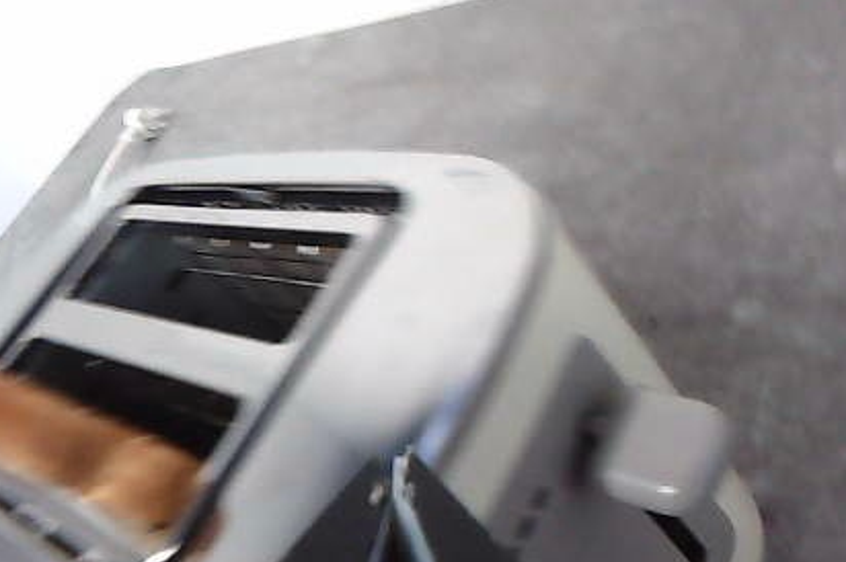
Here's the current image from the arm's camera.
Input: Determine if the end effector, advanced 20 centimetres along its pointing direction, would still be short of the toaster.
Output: No
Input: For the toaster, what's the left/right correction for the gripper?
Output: 3.2 centimetres to the left.
